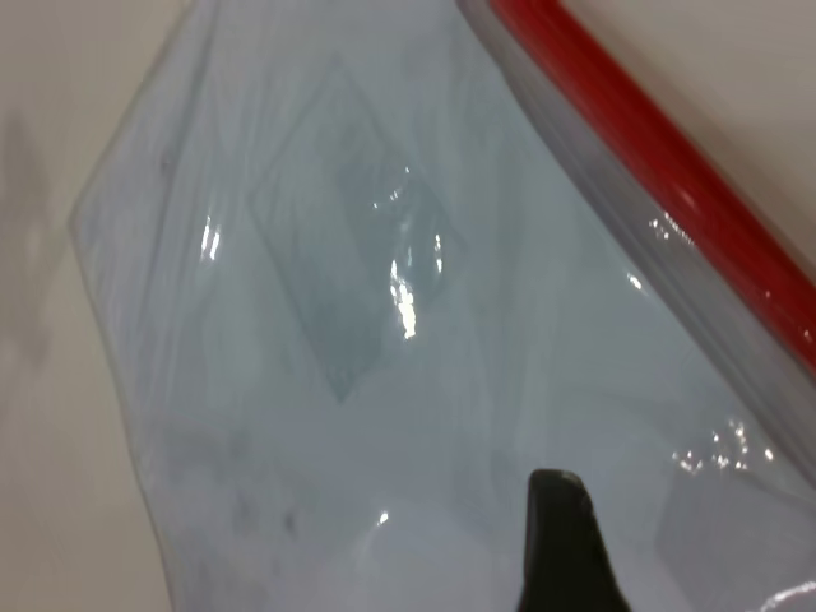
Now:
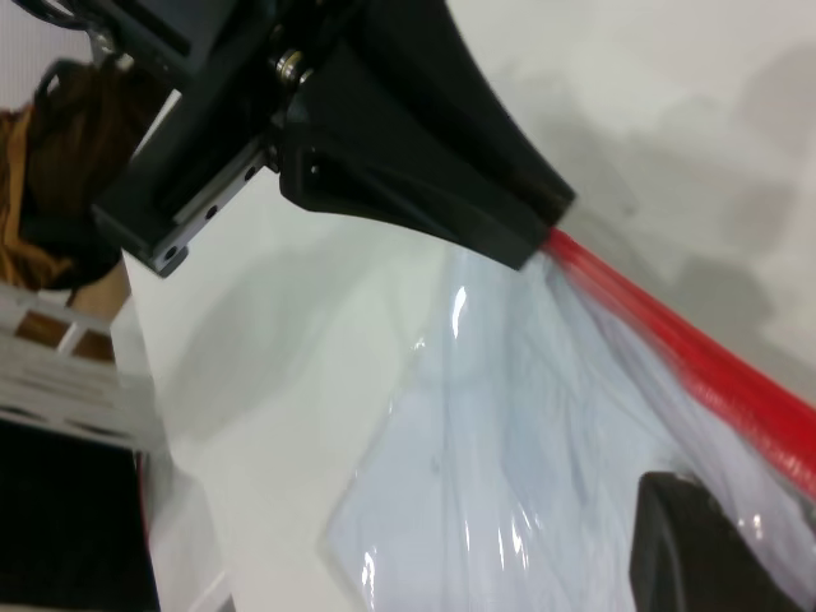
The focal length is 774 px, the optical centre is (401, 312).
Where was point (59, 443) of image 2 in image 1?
out of view
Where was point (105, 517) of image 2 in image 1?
out of view
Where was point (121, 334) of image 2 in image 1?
out of view
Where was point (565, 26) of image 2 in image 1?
out of view
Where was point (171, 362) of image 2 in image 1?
out of view
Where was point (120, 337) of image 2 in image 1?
out of view
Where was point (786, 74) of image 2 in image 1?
out of view
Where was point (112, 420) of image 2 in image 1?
out of view
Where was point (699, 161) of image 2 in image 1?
out of view
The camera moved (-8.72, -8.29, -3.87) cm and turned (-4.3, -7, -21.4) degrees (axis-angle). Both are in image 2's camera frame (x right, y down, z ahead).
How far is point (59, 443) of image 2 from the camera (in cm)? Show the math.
In image 1: out of view, so can't triangulate
Depth by eye ≈ 107.0 cm
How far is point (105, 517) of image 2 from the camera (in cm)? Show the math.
In image 1: out of view, so can't triangulate
Depth by eye ≈ 108.9 cm
